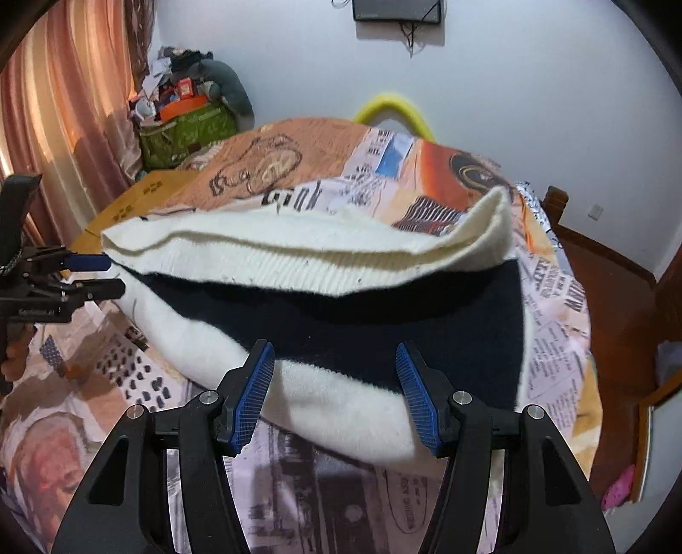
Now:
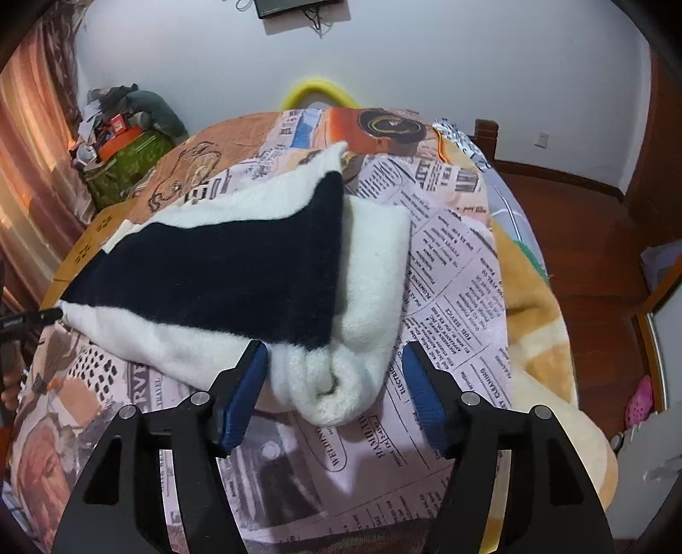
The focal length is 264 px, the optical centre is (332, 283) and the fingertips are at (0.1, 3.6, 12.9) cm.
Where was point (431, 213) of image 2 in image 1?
[543, 321]
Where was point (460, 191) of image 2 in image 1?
[569, 306]
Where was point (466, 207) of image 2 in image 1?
[574, 328]
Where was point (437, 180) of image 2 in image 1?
[552, 287]
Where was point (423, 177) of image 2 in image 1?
[540, 279]
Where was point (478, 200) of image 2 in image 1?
[583, 322]
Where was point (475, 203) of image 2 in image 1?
[580, 325]
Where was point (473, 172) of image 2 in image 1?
[581, 288]
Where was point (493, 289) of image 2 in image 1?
[571, 405]
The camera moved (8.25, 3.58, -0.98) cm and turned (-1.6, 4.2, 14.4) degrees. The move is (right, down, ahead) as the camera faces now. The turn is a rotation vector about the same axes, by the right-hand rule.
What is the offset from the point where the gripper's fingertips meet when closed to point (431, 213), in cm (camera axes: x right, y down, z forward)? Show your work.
Match in image 1: (543, 321)
Lens distortion: too large to triangulate
Depth ≈ 17.7 cm
Right of the camera ≈ 7.2 cm
Down from the camera ≈ -5.1 cm
Offset = (right, down, depth) - fingertips = (7.2, -5.1, 17.7) - (0.1, 3.6, 12.9) = (7.1, -8.7, 4.8) cm
Is that point where the fingertips would close? no
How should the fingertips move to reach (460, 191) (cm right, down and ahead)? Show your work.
Match in image 1: (569, 306)
Lens distortion: too large to triangulate
Depth ≈ 17.0 cm
Right of the camera ≈ 9.4 cm
Down from the camera ≈ -6.8 cm
Offset = (right, down, depth) - fingertips = (9.4, -6.8, 17.0) - (0.1, 3.6, 12.9) = (9.3, -10.4, 4.1) cm
Is that point where the fingertips would close? no
